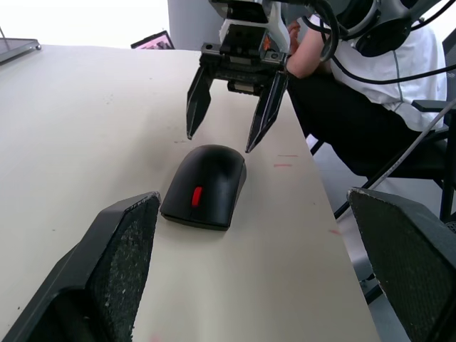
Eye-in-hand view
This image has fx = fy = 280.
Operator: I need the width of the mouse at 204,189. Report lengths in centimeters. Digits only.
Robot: 6.1
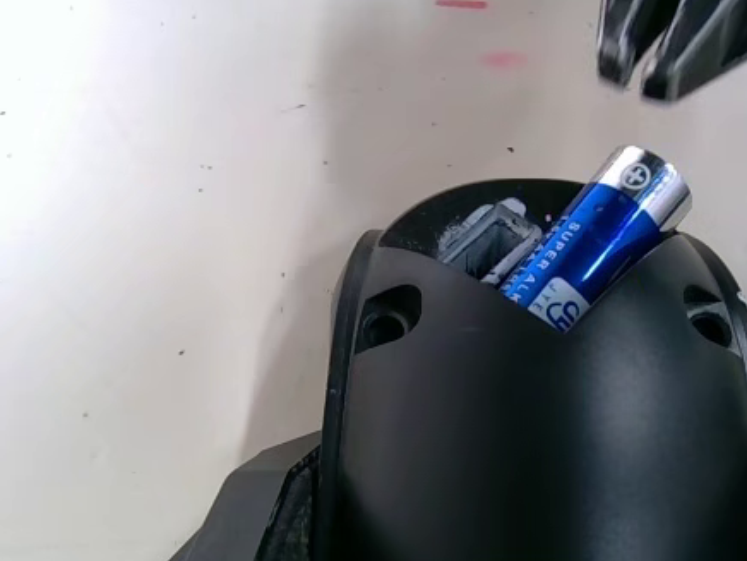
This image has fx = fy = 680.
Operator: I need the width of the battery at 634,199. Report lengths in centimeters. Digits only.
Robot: 1.2
